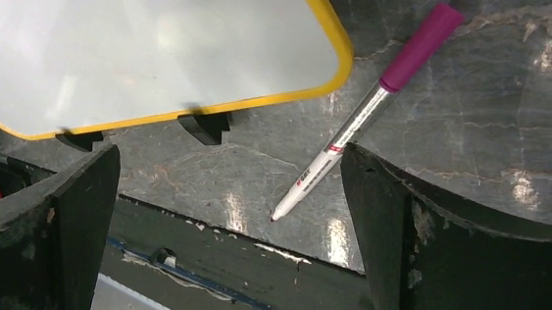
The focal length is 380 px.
the marker located at column 366, row 121 forward separation from the fingertips along the gripper's axis	4.0 centimetres
side shift to align with the marker located at column 366, row 121	Right by 7.0 centimetres
